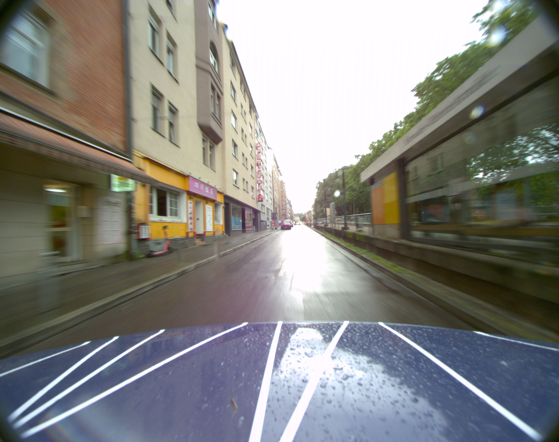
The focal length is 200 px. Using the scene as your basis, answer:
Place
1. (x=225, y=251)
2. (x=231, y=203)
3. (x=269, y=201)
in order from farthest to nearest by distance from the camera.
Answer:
(x=269, y=201), (x=231, y=203), (x=225, y=251)

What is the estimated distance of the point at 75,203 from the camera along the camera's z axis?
5.80 meters

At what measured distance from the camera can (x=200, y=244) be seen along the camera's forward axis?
457 inches

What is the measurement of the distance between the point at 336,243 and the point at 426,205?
8590 mm

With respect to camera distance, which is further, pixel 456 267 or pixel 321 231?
pixel 321 231

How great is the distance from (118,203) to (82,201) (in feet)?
2.99

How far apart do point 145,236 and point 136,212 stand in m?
0.93

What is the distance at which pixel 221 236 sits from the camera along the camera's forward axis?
14.8 metres

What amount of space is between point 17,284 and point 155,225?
4223mm

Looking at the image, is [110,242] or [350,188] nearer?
[110,242]

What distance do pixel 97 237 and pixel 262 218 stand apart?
26921mm

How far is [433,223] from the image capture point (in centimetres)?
520

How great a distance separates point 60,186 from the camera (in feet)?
17.7

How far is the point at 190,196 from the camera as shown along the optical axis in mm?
10841

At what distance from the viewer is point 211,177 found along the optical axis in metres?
13.8

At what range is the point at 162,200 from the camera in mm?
11298

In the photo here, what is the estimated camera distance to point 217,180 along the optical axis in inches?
581

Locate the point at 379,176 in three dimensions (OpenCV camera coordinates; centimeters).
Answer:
(338, -160, 673)

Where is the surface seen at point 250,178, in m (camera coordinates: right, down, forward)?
(-3.69, -5.44, 23.76)

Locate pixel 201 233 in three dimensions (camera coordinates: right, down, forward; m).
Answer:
(-4.95, 0.64, 12.27)

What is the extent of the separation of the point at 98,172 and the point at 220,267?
4444mm

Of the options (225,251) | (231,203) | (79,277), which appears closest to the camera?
(79,277)

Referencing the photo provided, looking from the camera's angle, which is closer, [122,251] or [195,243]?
[122,251]
